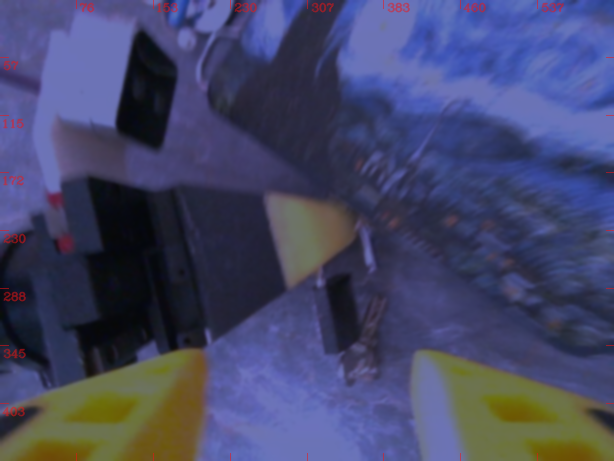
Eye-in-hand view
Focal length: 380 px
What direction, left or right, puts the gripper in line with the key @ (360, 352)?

right

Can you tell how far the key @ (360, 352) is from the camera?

0.189m

